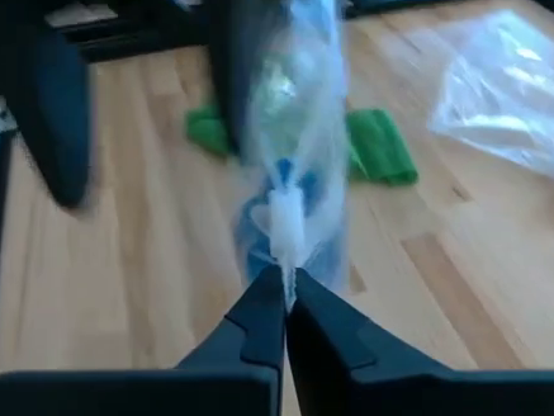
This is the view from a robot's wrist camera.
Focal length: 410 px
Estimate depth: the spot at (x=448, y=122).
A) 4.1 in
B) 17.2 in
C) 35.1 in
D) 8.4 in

B)

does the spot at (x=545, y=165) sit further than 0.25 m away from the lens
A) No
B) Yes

B)

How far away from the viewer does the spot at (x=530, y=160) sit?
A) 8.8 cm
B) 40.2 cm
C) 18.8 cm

B)

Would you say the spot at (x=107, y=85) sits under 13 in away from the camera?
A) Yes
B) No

B)

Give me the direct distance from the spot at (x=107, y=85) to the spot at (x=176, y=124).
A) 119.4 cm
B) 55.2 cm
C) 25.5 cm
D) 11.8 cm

D)

